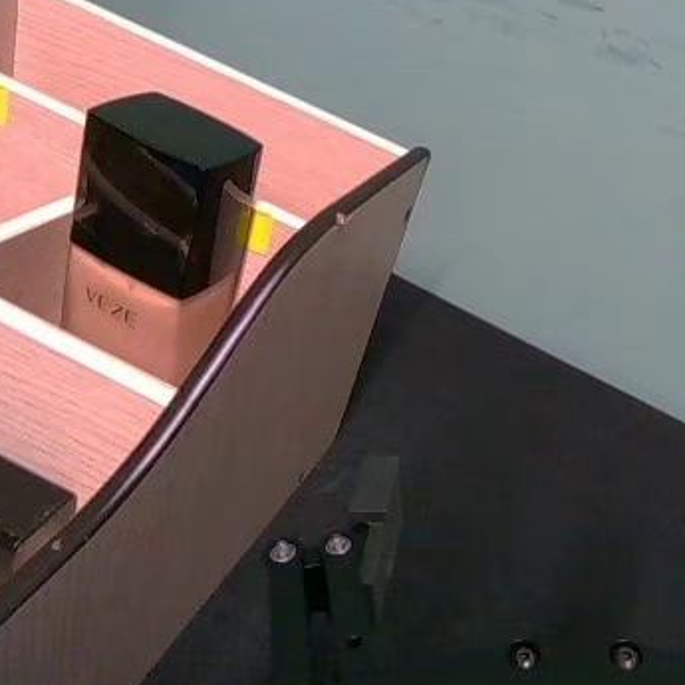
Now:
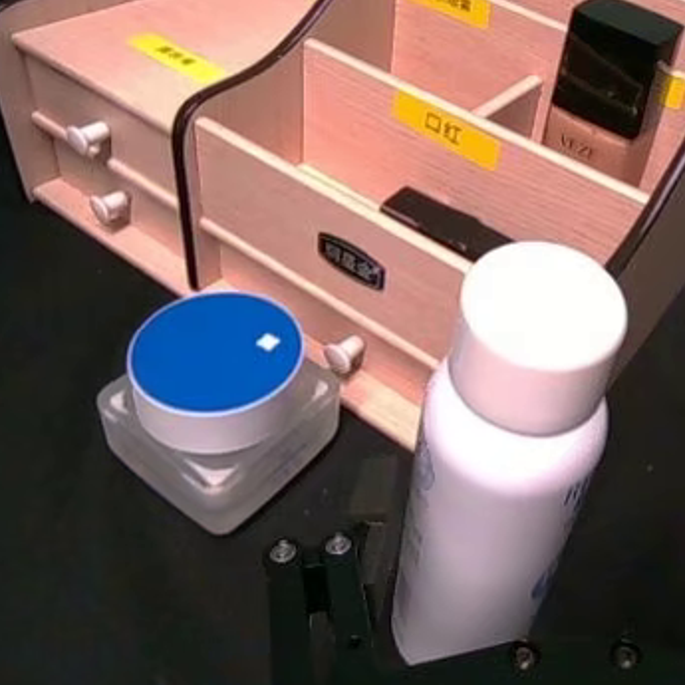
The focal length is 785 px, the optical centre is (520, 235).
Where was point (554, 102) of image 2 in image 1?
[75, 240]
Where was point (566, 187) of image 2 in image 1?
[58, 377]
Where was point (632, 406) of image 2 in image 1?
[200, 673]
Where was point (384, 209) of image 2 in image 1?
out of view
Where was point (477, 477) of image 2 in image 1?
out of view
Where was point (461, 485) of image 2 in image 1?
out of view
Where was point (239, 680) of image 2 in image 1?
out of view
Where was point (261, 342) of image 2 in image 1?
out of view
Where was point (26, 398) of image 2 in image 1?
out of view
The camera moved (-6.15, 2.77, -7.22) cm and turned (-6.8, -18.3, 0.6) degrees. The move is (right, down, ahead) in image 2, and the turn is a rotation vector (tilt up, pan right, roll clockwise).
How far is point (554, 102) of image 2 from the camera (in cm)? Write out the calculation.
In image 1: (75, 240)
Lens distortion: small
Without the rotation = (75, 240) rotated by (6.8, 18.3, -0.6) degrees = (362, 153)
Shift in x = 362 - 554 = -192 px
Pixels from centre = 362 - 520 = -158 px
Depth = (focal length · move right - pixels from centre · move ahead) / shift = (785 · (-6.15) - (-158) · (-7.22)) / (-192) = (-4827.75 - 1140.76) / (-192) = -5968.51 / (-192) = 31.1 cm
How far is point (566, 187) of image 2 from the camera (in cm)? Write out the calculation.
In image 1: (58, 377)
Lens distortion: small
Without the rotation = (58, 377) rotated by (6.8, 18.3, -0.6) degrees = (355, 274)
Shift in x = 355 - 566 = -211 px
Pixels from centre = 355 - 520 = -165 px
Depth = (focal length · move right - pixels from centre · move ahead) / shift = (785 · (-6.15) - (-165) · (-7.22)) / (-211) = (-4827.75 - 1191.3) / (-211) = -6019.05 / (-211) = 28.5 cm
